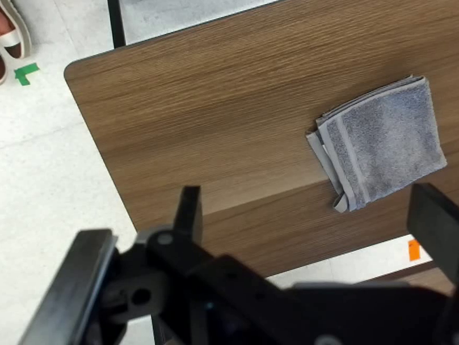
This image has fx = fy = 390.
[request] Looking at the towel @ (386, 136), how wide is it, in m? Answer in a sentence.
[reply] Side to side, the width of the towel @ (386, 136) is about 0.190m.
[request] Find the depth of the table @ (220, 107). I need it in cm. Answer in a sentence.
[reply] In this image, the depth of the table @ (220, 107) is roughly 56.7cm.
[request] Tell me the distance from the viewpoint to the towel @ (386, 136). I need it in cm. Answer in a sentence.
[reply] The z-distance from the camera to the towel @ (386, 136) is 61.8cm.
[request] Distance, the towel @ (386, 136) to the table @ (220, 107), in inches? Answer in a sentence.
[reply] Between the towel @ (386, 136) and the table @ (220, 107), the distance is 10.6in.
